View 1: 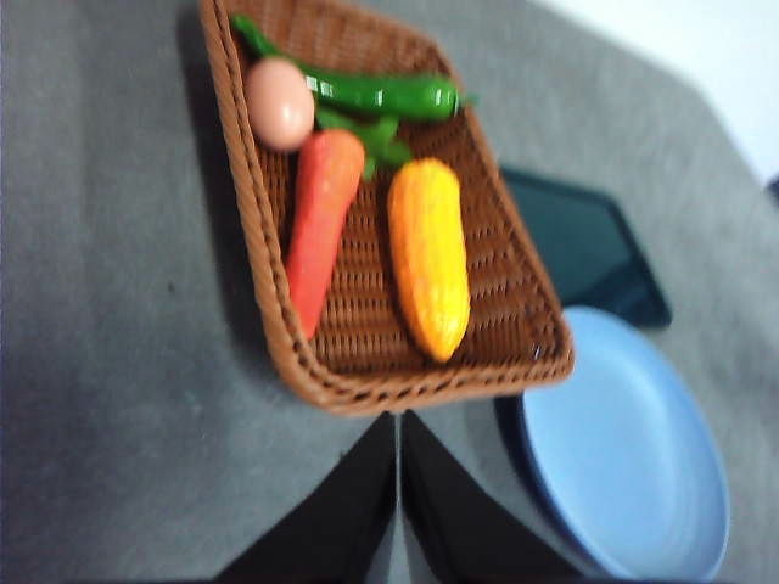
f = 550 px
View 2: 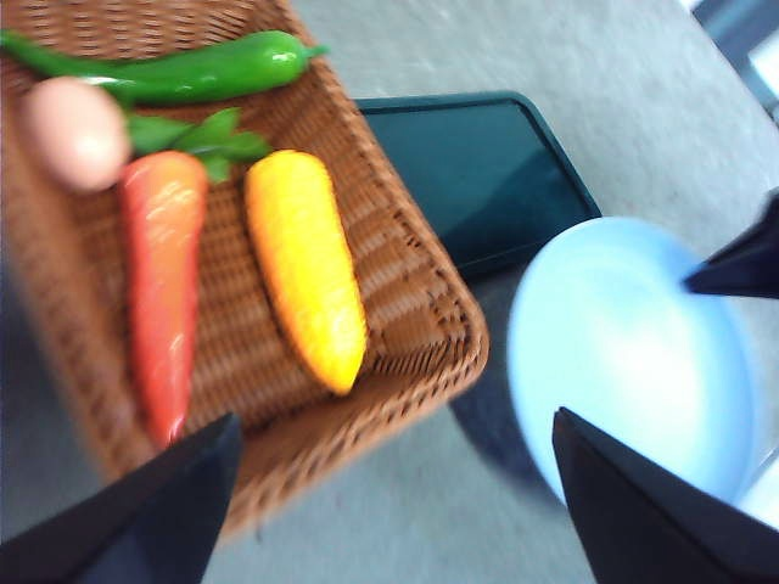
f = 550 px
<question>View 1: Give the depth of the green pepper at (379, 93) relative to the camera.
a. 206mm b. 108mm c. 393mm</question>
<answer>c. 393mm</answer>
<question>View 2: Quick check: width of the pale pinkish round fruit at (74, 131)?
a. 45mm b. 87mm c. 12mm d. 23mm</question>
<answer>a. 45mm</answer>
